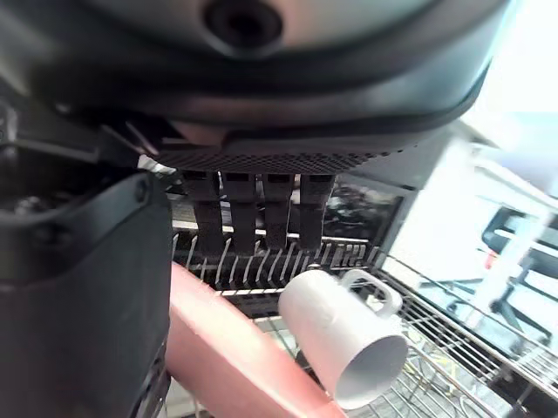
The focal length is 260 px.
* **depth at the surface at (376, 248) (cm):** 50.6
* **spatial distance the surface at (280, 157) to the surface at (317, 137) (cm):** 1.6
* **nearest pick (the surface at (238, 371), the surface at (280, 157)):** surface at (280, 157)
* **measured distance the surface at (139, 231) to the surface at (238, 371) (cm):** 14.0
